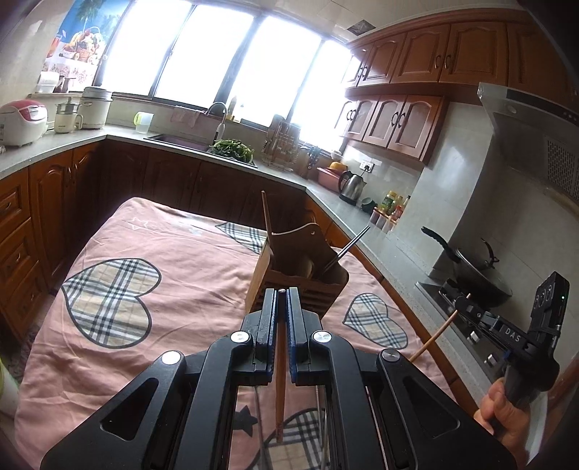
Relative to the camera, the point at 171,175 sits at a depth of 1.25 metres.
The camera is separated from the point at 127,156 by 1.10 metres.
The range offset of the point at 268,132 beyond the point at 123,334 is 1.37 metres.
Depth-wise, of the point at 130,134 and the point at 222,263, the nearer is the point at 222,263.
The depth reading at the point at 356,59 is 1.41 metres.
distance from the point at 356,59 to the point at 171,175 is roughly 1.80 metres
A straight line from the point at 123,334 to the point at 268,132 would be 1.67 metres long.
